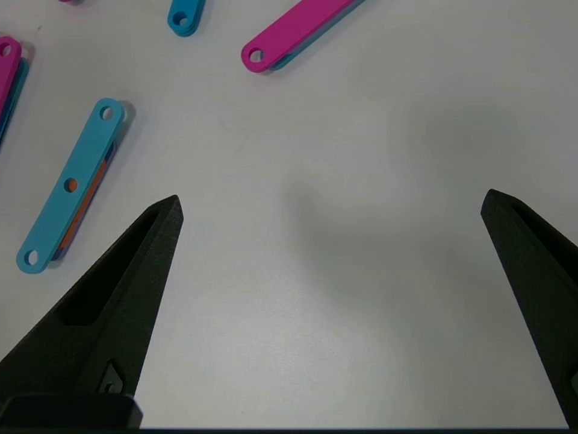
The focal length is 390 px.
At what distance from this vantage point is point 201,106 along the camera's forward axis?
0.822 ft

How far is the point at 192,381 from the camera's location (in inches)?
9.01

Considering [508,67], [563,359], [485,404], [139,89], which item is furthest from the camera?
[139,89]

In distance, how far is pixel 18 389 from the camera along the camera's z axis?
0.065m

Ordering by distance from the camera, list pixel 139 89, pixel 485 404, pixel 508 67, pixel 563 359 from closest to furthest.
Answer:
1. pixel 563 359
2. pixel 485 404
3. pixel 508 67
4. pixel 139 89

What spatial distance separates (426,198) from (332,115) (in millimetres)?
74

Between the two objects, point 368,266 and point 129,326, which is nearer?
point 129,326

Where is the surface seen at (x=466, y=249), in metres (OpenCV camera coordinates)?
(0.098, 0.018, 0.213)

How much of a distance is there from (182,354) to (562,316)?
20.2cm

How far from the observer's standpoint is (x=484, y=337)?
0.205 meters

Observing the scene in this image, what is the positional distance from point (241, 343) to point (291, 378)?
0.035 metres

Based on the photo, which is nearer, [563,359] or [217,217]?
[563,359]

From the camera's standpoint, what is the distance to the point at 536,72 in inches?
8.63

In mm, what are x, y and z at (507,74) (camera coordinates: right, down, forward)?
(126, -82, 222)

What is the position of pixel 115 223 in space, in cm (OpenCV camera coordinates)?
(-10.9, 0.4, 25.0)

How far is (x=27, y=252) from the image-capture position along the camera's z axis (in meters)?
0.244

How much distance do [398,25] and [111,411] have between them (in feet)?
0.810

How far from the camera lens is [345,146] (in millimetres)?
232

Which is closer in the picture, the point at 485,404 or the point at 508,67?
the point at 485,404

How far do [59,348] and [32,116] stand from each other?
0.836 ft

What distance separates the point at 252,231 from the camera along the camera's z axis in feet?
0.769

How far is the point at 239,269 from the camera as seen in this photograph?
23.3 cm

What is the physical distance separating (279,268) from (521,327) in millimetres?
135
